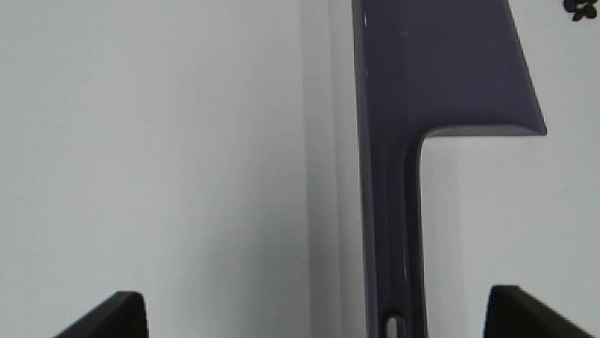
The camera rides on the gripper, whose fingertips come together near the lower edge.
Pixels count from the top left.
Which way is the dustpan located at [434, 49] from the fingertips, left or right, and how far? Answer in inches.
3.1 in right, roughly.
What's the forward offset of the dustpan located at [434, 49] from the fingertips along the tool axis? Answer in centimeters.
24.4 cm in the pointing direction.
